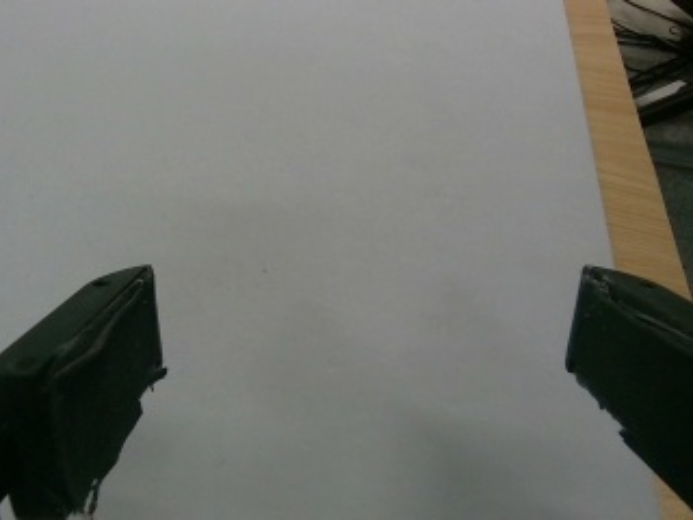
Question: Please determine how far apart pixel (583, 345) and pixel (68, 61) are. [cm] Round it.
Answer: 23

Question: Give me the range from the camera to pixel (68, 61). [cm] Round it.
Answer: 20

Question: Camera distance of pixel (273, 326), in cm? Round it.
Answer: 14

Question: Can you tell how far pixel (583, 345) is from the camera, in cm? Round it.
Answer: 9

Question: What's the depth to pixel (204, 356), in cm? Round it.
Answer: 13

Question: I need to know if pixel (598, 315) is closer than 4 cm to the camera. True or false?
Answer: False

